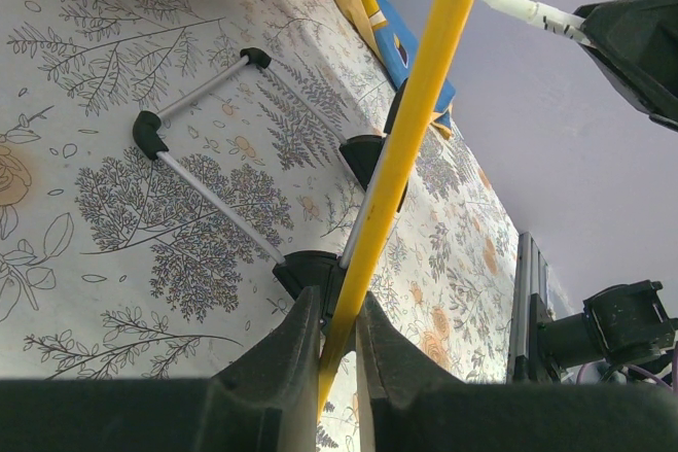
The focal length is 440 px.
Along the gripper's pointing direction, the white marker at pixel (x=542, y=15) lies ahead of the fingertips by 0.14 m.
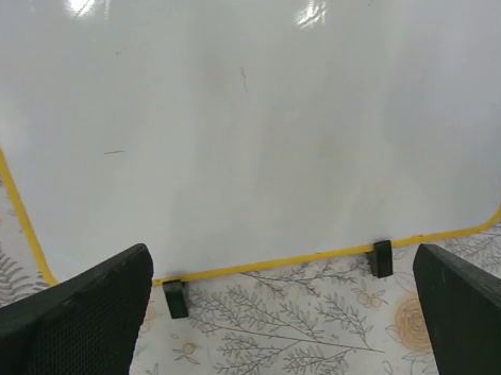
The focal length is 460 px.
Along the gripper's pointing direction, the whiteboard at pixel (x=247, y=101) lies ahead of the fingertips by 0.15 m.
